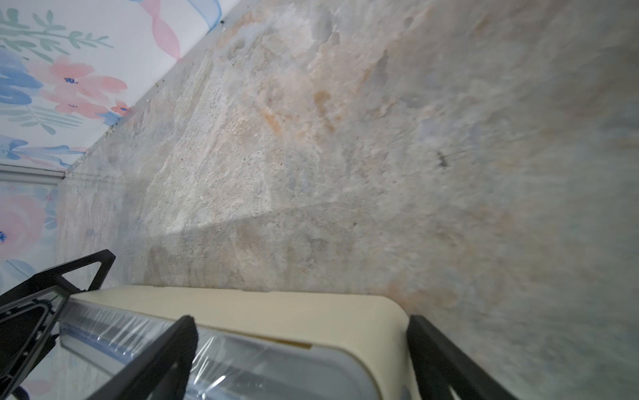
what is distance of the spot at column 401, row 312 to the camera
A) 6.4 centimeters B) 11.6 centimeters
B) 11.6 centimeters
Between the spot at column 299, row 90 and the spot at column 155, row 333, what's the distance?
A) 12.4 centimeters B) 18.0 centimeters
B) 18.0 centimeters
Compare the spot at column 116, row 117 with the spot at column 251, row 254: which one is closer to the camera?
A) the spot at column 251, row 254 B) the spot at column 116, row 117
A) the spot at column 251, row 254
